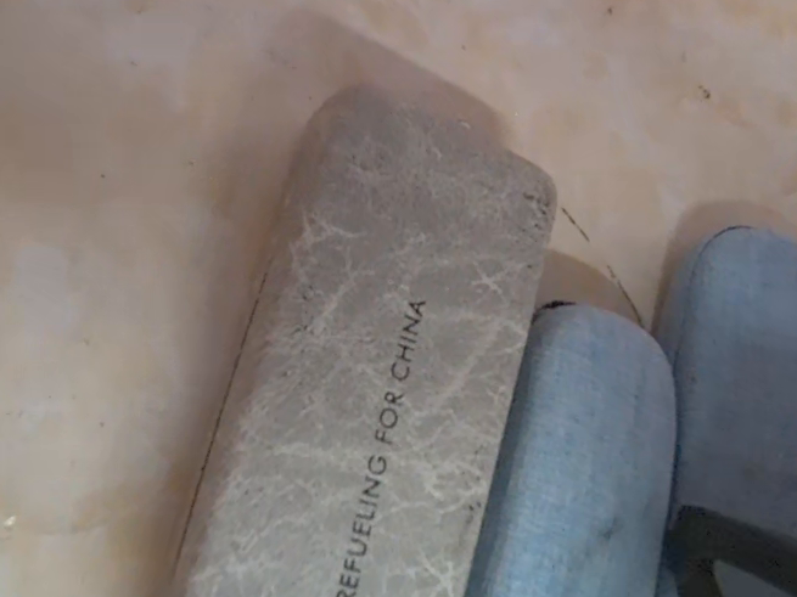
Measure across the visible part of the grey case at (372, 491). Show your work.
Physical span: about 6.6 cm
Opposite edges: (210, 450), (480, 519)
Span in the image = sqrt((480 - 210)^2 + (519 - 450)^2) = 279 px
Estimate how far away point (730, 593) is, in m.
0.21
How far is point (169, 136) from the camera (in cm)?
20.7
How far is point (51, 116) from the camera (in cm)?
19.6
